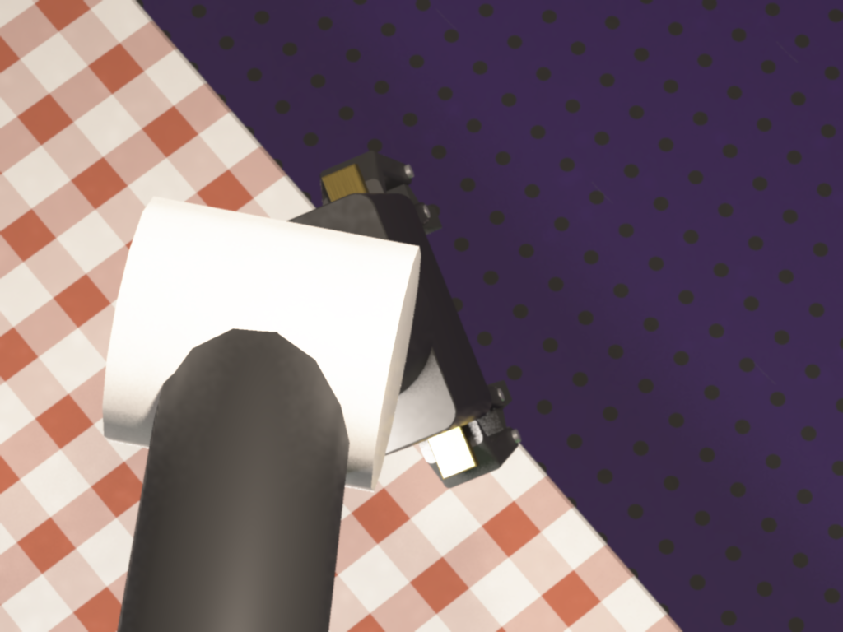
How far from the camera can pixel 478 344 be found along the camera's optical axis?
2554 mm

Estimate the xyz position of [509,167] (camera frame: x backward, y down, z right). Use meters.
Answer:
(-2.605, -0.113, 0.067)

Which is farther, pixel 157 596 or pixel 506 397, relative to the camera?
pixel 506 397

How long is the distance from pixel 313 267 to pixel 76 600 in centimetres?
63.8

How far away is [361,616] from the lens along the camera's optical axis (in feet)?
4.982

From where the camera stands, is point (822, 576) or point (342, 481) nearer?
point (342, 481)

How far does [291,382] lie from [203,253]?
46 millimetres

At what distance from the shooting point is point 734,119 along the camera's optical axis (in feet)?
8.601

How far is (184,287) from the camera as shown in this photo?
90.4 centimetres

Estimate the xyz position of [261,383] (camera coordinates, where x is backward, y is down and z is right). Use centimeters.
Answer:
(-88.5, 1.8, -4.1)

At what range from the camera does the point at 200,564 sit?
83.6 centimetres

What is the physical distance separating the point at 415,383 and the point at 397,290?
0.477 ft

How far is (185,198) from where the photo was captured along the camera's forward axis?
1.588m

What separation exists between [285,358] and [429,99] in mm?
1740

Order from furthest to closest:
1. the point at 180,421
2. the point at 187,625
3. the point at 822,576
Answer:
1. the point at 822,576
2. the point at 180,421
3. the point at 187,625

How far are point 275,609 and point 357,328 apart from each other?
9.9 cm

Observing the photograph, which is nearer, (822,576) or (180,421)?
(180,421)

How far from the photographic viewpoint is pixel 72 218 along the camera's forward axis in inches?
62.36

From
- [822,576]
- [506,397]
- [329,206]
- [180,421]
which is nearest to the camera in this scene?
[180,421]

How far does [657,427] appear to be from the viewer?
2.533m

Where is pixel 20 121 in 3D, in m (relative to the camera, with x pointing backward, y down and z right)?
(-1.601, -0.091, -0.188)

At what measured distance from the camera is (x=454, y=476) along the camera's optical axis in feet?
3.692

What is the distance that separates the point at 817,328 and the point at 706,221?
11.8 centimetres
